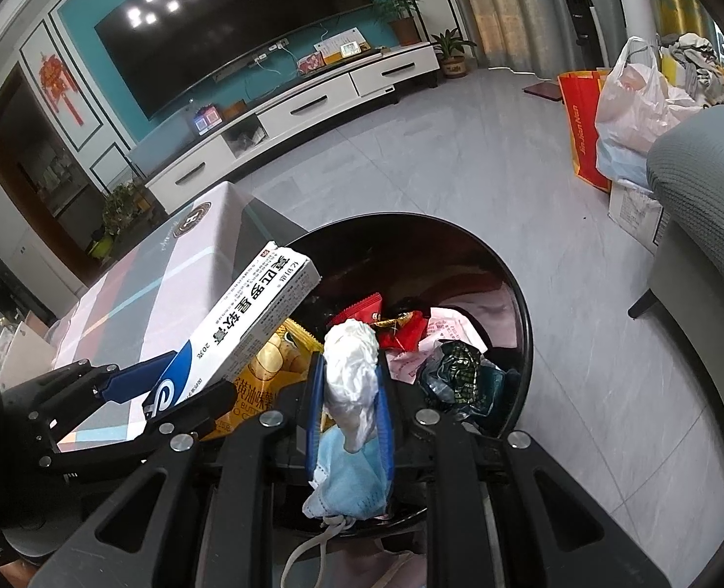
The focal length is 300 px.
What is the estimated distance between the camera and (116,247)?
145.5cm

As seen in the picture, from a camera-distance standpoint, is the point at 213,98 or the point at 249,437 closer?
the point at 249,437

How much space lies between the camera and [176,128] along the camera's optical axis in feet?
4.478

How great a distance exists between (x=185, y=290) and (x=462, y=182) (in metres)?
0.898

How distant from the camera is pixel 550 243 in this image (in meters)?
0.646

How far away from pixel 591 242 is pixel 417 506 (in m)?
0.776

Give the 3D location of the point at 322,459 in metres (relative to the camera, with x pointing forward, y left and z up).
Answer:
(0.144, 0.021, -0.089)

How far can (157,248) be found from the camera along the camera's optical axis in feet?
1.359

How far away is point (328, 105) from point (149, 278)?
5.286 feet

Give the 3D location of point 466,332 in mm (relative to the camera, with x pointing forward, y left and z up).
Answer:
(242, -88, -32)

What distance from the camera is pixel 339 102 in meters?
1.532

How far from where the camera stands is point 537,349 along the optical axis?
51.6cm

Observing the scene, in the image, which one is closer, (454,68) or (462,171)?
(462,171)

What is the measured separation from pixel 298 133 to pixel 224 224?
5.052ft

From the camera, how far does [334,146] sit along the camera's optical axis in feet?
4.832

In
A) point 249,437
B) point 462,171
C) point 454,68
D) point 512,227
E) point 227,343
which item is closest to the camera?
point 249,437

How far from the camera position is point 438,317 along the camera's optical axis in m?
0.266

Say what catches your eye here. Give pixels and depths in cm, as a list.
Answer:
- crumpled white tissue [354, 372]: 10.9 cm
- white TV cabinet [306, 109]: 150.7 cm
- light blue face mask [351, 480]: 11.4 cm
